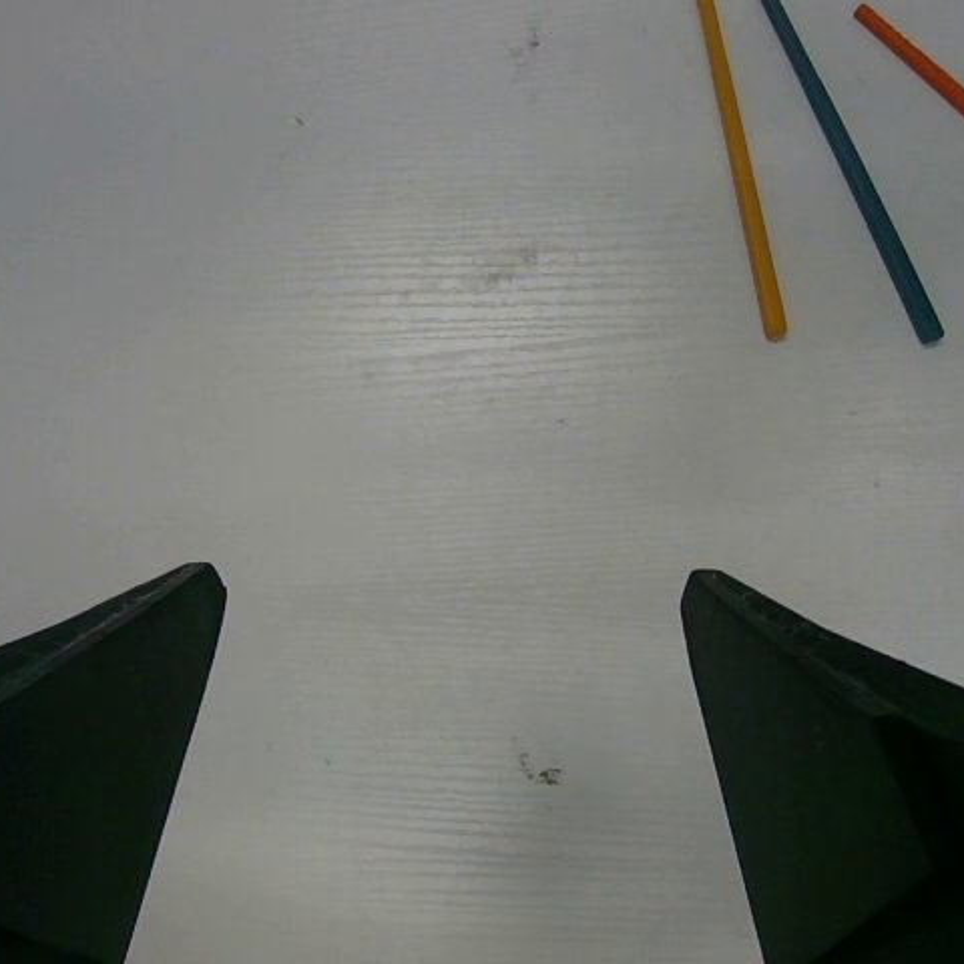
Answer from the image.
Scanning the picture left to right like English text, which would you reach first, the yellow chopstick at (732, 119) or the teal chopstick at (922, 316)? The yellow chopstick
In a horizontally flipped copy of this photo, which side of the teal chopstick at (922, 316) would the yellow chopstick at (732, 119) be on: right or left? Right
